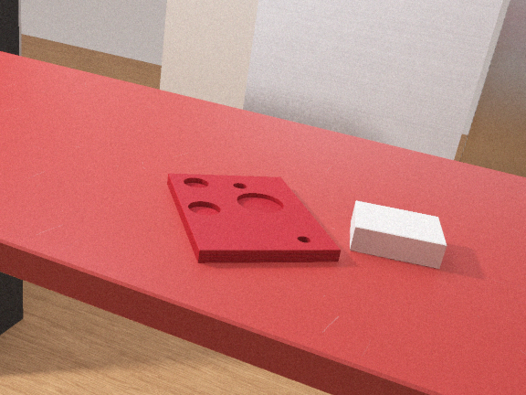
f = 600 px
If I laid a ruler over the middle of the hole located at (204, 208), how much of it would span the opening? roughly 3 centimetres
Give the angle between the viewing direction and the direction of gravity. roughly 68°
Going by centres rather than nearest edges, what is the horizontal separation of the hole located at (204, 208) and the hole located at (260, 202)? roughly 6 centimetres
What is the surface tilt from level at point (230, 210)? roughly 0°
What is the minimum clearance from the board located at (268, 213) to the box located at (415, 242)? roughly 2 centimetres
